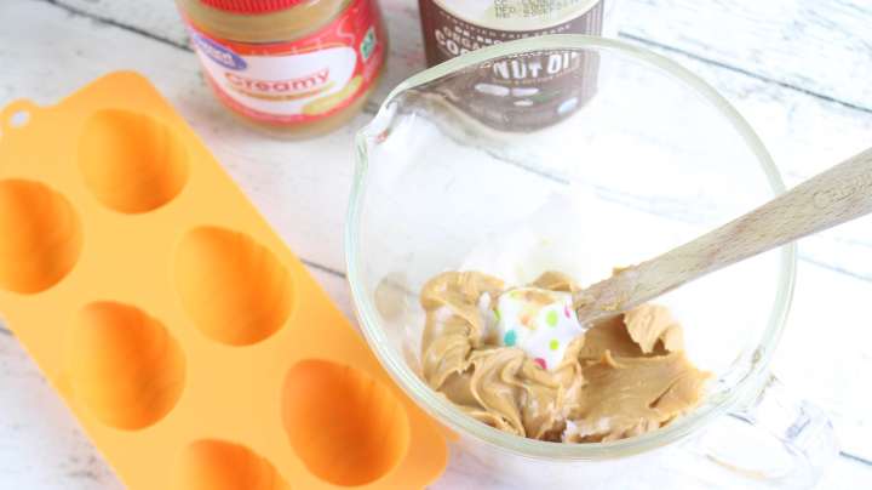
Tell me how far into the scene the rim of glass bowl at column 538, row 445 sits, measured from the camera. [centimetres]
I'd estimate 54.5cm.
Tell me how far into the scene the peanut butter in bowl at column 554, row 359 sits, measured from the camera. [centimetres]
I'd estimate 59.3cm.
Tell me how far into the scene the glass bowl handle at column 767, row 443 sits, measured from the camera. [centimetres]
I'd estimate 58.4cm.
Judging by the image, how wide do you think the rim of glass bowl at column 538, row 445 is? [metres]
I'd say 0.170m.
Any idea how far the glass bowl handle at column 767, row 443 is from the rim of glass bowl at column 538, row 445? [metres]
My estimate is 0.098m.
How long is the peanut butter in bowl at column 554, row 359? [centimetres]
Roughly 11.0cm.
